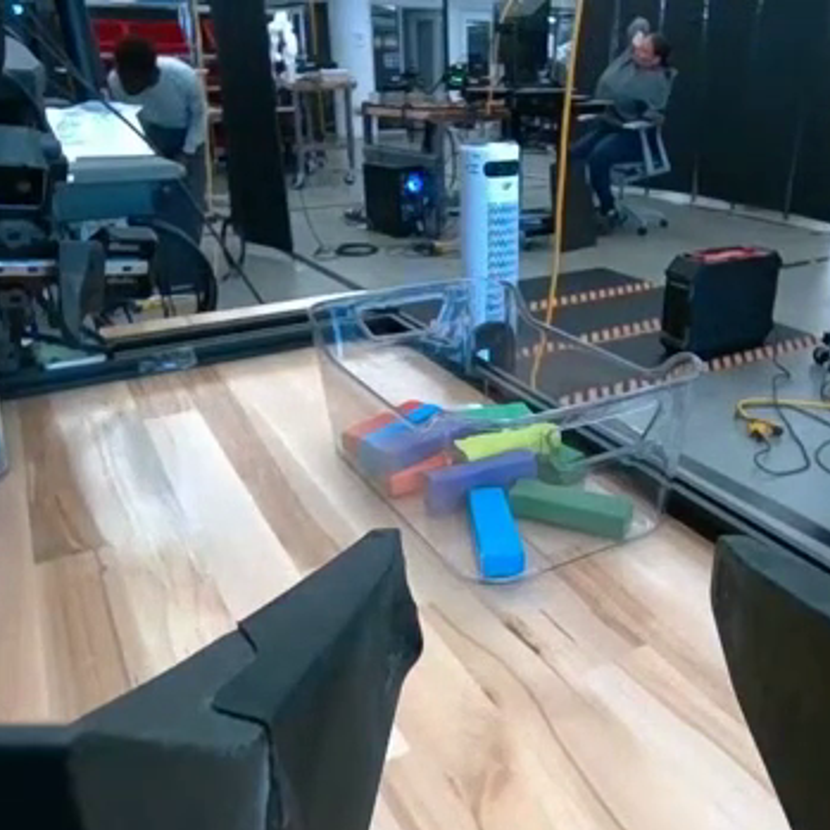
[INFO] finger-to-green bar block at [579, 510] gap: 0.375 m.
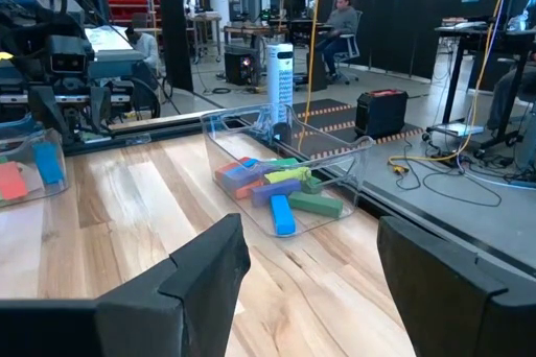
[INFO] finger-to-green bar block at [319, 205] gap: 0.376 m.
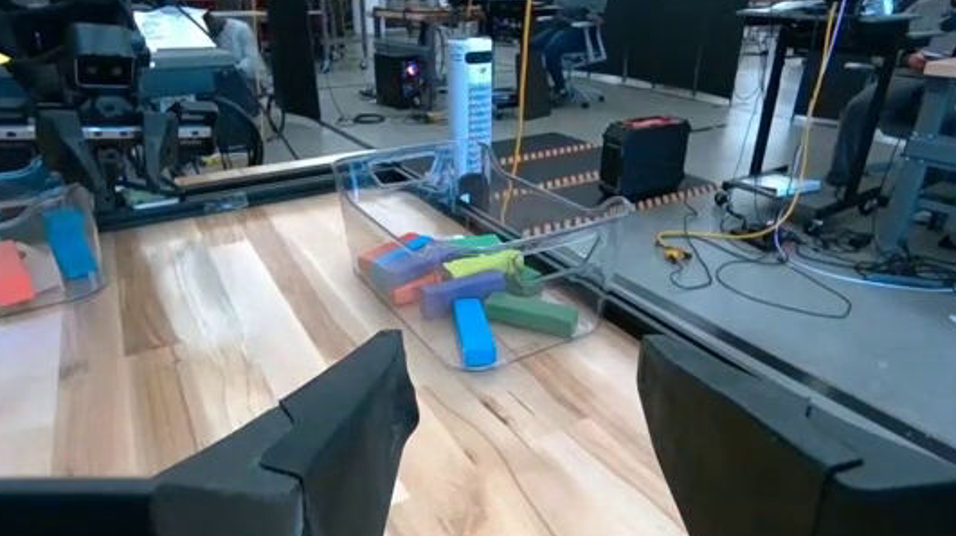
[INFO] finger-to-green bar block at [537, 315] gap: 0.375 m.
